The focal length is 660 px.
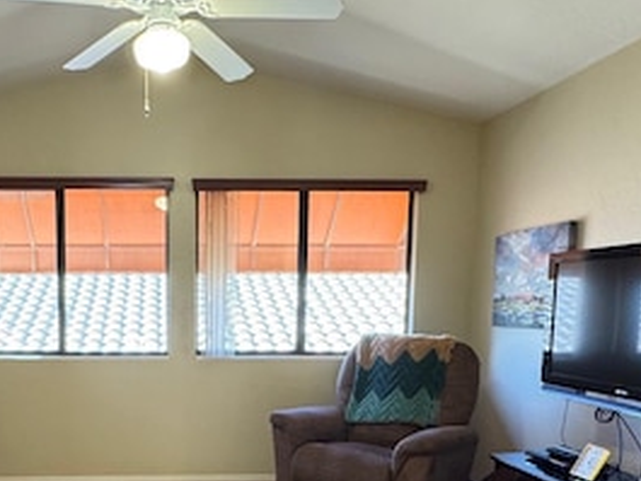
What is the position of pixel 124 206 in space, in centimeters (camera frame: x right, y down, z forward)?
(-139, -23, 456)

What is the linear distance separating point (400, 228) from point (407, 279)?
37 cm

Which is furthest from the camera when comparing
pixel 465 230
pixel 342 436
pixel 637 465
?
pixel 465 230

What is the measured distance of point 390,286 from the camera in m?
4.95

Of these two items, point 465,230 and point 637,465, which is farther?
point 465,230

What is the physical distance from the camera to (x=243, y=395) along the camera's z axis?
4524 mm

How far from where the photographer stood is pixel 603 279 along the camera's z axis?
314 centimetres

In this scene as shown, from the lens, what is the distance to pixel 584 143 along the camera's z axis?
388 centimetres

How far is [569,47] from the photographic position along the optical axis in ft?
12.2

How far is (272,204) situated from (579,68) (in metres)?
1.93

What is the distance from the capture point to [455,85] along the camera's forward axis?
4.40 metres

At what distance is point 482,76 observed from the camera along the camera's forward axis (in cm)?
420

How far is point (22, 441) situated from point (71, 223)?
1.57m

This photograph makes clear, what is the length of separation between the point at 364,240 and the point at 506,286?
102 cm

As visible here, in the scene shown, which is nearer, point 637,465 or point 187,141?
point 637,465

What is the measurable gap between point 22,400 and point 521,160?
3.57 meters

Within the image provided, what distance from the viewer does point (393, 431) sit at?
157 inches

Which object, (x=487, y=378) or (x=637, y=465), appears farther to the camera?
(x=487, y=378)

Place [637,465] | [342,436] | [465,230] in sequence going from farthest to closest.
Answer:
[465,230]
[342,436]
[637,465]

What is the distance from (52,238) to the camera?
441 cm

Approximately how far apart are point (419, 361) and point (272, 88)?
209cm

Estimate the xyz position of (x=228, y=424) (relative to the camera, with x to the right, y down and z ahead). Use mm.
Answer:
(-656, 1309, 4481)

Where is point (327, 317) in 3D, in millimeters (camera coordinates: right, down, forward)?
(19, 584, 4815)
